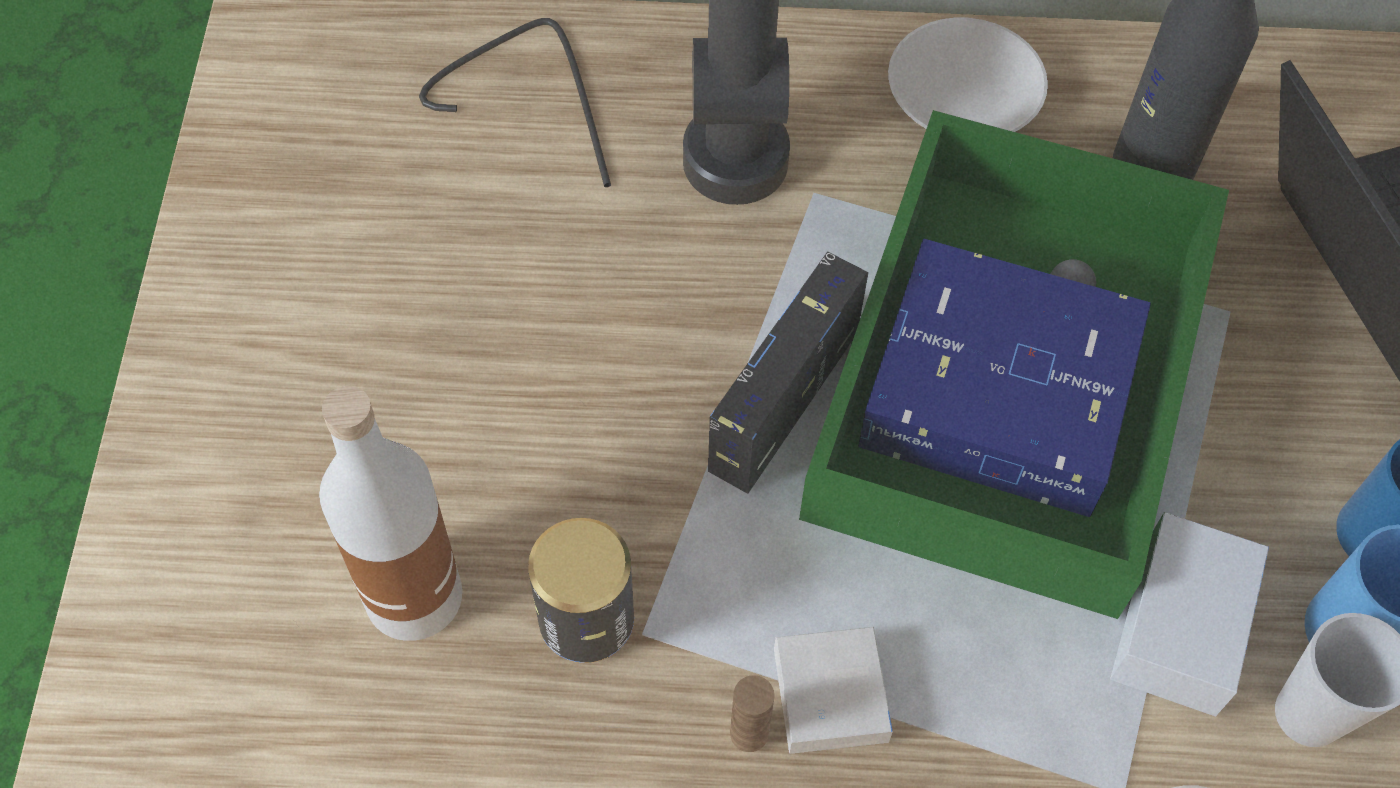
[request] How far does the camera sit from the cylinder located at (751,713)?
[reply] The distance between the camera and the cylinder located at (751,713) comes out to 1.14m.
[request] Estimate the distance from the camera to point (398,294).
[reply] Point (398,294) is at a depth of 1.42m.
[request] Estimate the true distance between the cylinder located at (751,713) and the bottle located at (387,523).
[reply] The actual distance between the cylinder located at (751,713) and the bottle located at (387,523) is close to 0.29m.
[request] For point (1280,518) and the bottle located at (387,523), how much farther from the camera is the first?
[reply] Seen from the camera, point (1280,518) lies further off than the bottle located at (387,523) by about 0.23m.
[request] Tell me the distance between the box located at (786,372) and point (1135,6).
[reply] In the real scene, the box located at (786,372) and point (1135,6) are separated by 0.65m, point to point.
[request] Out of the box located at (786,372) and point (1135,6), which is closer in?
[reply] Of the box located at (786,372) and point (1135,6), the shallower in depth is the box located at (786,372).
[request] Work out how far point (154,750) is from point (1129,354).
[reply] A straight line from point (154,750) to point (1129,354) would be 0.81m long.
